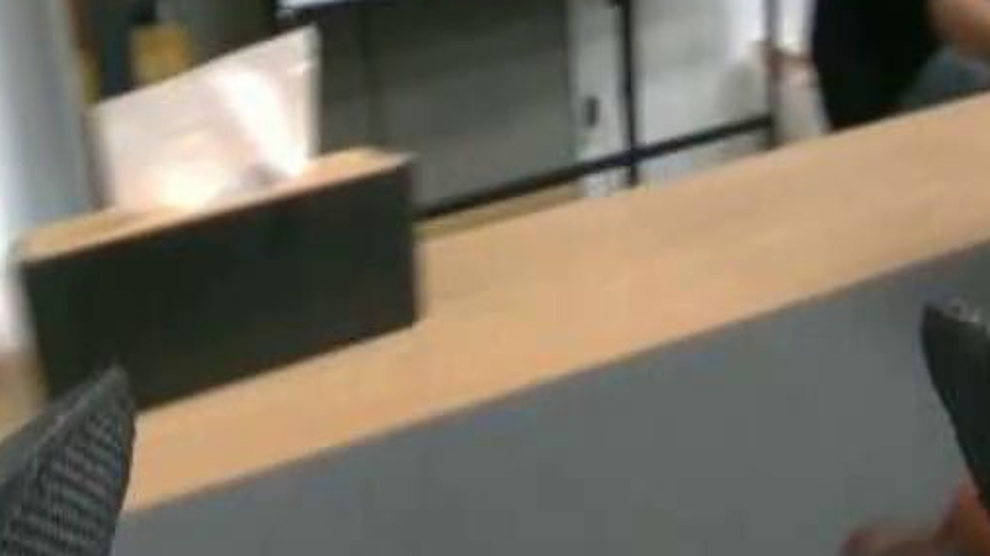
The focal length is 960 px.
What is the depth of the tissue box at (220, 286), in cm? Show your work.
Actual size ≈ 20.8 cm
Edge pixels: (32, 334), (416, 237)
Apparent size = sqrt((416 - 32)^2 + (334 - 237)^2) = 396 px
Distance from the camera = focal length * actual size / apparent size = 960 * 20.8 / 396 = 50.4 cm
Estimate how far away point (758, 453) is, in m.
0.419
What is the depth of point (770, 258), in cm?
60.5
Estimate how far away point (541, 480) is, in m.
0.408
